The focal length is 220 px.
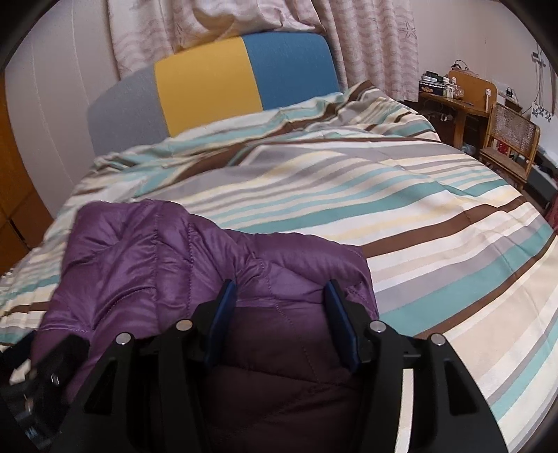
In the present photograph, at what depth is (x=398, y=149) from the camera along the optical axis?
0.928 ft

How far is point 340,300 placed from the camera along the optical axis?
0.320 ft

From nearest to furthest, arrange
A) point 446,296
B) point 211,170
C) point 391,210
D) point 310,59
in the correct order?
point 446,296 < point 391,210 < point 211,170 < point 310,59

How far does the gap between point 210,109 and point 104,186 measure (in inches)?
18.89

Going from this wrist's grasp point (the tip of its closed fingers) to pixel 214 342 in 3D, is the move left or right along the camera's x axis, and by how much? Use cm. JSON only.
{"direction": "left", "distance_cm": 2.7}

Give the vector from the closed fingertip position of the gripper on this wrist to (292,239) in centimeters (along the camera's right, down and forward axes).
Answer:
(0.8, -3.2, 1.7)

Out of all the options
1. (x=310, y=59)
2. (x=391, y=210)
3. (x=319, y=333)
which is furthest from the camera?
(x=310, y=59)

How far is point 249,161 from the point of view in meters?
0.289

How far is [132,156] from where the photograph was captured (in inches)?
25.26

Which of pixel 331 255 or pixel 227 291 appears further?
pixel 331 255

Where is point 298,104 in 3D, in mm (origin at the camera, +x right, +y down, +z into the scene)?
(79, -520, 751)

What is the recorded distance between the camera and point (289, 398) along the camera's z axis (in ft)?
0.257

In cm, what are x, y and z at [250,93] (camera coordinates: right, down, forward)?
(-11.2, -54.7, 71.0)

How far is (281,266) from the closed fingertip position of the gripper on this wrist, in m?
0.017

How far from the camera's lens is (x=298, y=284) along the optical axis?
12.4 centimetres

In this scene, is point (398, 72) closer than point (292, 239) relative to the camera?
No

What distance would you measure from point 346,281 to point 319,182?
0.143m

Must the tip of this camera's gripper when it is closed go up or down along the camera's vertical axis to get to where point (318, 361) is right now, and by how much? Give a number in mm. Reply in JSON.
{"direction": "down", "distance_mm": 26}

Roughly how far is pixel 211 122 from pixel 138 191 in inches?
19.43

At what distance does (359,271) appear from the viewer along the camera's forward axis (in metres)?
0.128

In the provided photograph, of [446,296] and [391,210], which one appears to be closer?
[446,296]

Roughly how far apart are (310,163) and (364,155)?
8.8cm

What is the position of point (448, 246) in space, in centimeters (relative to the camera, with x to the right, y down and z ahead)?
(15.5, 1.2, 15.2)

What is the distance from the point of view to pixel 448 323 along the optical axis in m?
0.107

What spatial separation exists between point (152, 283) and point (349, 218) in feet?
0.574

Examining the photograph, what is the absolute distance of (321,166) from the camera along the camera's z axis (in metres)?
0.242

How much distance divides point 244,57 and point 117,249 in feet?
2.873
